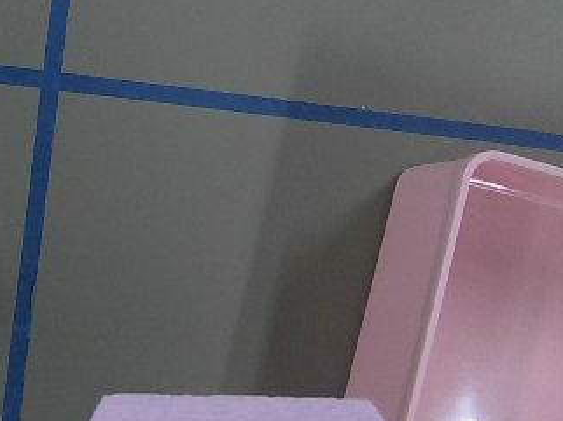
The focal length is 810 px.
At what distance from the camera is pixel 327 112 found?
1.524ft

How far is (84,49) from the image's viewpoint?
43.1 cm

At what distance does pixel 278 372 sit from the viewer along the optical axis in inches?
18.58

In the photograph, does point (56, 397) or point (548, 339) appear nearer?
point (56, 397)

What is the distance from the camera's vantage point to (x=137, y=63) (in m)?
0.438

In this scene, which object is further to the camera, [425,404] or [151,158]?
[425,404]

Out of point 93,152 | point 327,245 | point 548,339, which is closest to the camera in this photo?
point 93,152

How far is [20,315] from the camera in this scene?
43.7 cm

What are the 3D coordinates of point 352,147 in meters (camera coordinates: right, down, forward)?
(0.040, -0.036, 0.469)

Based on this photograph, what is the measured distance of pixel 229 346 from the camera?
0.464 meters

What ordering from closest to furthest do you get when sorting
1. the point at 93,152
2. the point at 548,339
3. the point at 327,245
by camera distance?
the point at 93,152, the point at 327,245, the point at 548,339

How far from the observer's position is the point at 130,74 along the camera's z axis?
43.7cm

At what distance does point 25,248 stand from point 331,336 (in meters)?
0.179

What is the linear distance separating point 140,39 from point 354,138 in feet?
0.438

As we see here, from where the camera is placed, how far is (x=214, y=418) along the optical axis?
138 mm

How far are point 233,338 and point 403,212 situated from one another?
0.117 metres

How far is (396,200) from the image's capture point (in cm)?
46.6

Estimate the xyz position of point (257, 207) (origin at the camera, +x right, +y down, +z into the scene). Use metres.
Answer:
(-0.013, -0.002, 0.460)

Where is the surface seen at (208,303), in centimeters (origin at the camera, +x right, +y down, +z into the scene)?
(-4.1, 5.2, 45.9)

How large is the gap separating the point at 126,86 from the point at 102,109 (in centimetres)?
1.8

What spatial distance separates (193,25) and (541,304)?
10.18 inches

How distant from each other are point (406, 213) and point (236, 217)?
92 millimetres

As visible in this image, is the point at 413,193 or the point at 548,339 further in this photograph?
the point at 548,339
